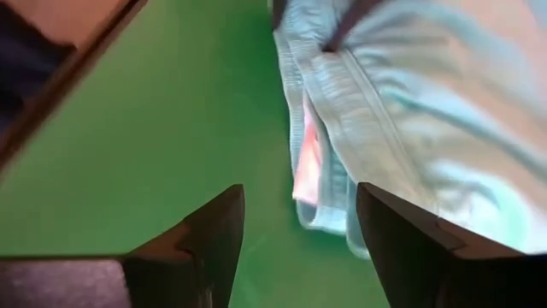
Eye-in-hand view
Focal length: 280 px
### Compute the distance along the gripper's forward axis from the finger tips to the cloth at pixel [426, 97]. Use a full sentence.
For the fingertips to be even with the cloth at pixel [426, 97], the arm must advance 5 inches.

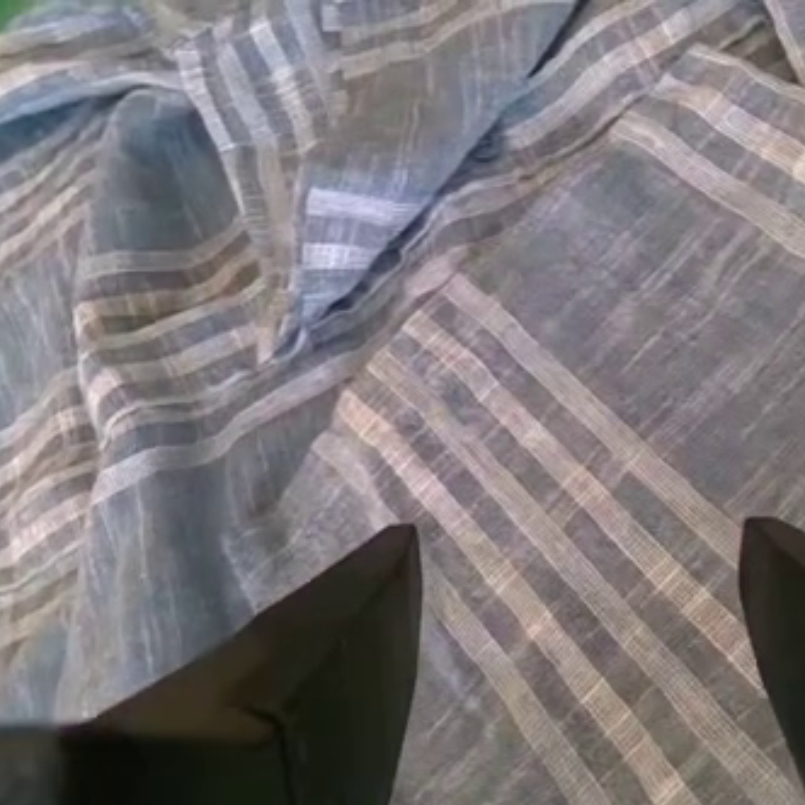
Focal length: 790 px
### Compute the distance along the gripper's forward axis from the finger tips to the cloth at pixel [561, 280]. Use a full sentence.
For the fingertips to be even with the cloth at pixel [561, 280], the arm must advance 5 inches.

